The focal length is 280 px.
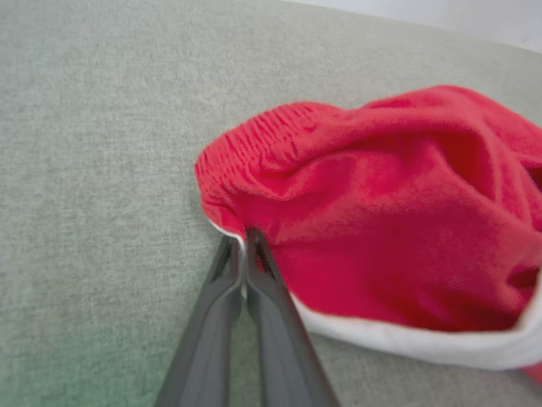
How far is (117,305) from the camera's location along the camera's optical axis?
80 millimetres

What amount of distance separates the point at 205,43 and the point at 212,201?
0.125 m

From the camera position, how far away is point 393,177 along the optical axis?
8.1 centimetres

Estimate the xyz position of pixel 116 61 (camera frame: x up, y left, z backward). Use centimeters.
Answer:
(7.4, 8.0, -13.7)

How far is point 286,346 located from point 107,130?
0.108 m

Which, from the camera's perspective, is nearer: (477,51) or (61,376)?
(61,376)

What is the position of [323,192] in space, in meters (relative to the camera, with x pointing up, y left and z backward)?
(0.003, -0.015, -0.085)

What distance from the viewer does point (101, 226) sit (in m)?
0.090

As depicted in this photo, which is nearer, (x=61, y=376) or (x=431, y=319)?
(x=61, y=376)

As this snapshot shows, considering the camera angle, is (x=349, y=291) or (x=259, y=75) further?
(x=259, y=75)

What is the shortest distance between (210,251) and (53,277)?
0.166ft

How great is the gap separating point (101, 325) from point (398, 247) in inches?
3.62

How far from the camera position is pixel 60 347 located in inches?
2.75

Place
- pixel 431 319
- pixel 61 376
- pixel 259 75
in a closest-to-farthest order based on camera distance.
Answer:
pixel 61 376, pixel 431 319, pixel 259 75

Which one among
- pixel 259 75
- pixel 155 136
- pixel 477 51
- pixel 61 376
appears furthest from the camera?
pixel 477 51

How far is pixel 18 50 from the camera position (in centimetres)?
12.4

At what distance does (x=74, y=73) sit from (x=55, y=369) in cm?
12.9

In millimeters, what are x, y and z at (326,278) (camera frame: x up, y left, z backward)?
(-25, -18, -94)

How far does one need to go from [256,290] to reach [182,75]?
0.401ft

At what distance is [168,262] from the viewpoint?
9.1cm

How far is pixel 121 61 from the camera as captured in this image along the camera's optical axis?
0.138 meters

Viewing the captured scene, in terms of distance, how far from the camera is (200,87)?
0.142 m

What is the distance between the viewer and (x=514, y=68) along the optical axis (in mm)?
322
